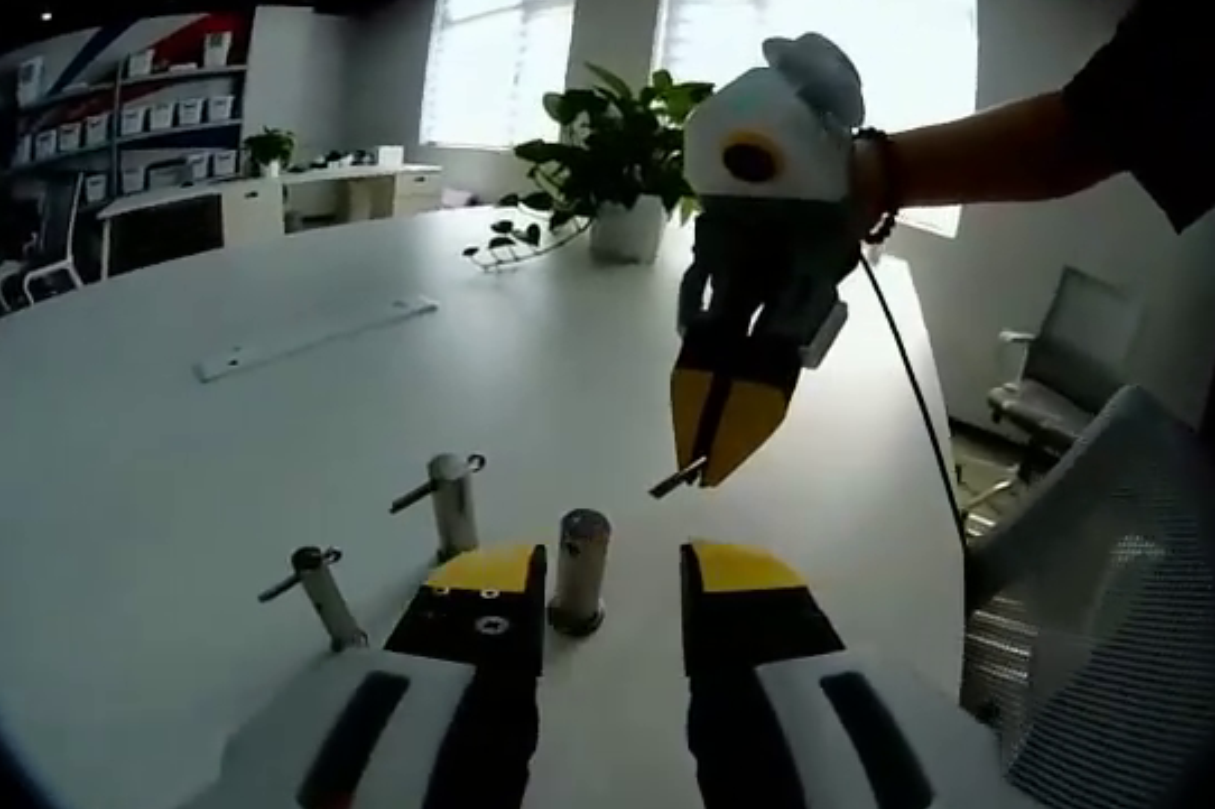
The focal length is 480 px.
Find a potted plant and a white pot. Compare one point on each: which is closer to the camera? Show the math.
Potted plant: pixel (270, 149), depth ≈ 245.1 cm
White pot: pixel (624, 234), depth ≈ 82.5 cm
Compare the depths: 82.5 < 245.1
Closer to the camera: white pot
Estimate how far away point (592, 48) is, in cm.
262.5
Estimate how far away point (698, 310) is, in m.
0.22
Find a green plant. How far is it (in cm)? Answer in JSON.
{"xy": [619, 149], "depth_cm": 75.7}
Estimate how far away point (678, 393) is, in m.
0.20
